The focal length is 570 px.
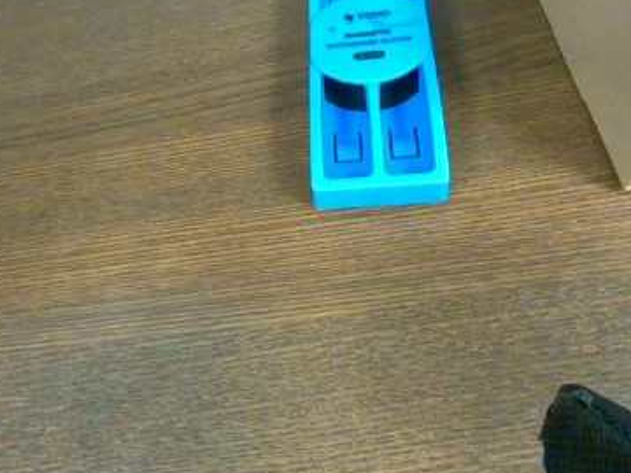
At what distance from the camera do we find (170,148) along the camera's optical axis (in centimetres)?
25.7

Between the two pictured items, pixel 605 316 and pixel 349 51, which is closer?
pixel 605 316

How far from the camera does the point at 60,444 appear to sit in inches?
7.85

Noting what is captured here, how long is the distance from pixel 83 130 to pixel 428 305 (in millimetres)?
181

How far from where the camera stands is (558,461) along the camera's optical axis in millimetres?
97

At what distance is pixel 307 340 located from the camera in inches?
8.25

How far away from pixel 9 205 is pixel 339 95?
0.517 feet

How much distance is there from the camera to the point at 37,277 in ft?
0.76

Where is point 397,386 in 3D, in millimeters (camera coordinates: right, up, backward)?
(27, -51, -200)

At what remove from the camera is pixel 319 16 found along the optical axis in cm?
24.9

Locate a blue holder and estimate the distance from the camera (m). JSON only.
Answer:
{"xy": [374, 79], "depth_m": 0.230}

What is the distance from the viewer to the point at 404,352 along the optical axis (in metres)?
0.20

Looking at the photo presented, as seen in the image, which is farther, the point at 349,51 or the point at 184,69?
the point at 184,69

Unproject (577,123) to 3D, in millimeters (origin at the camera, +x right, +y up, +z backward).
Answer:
(108, 47, -242)

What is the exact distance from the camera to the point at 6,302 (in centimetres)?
22.8

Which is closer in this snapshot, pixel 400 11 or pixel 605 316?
pixel 605 316

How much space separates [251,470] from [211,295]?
0.215 feet

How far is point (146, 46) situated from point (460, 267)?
19.5cm
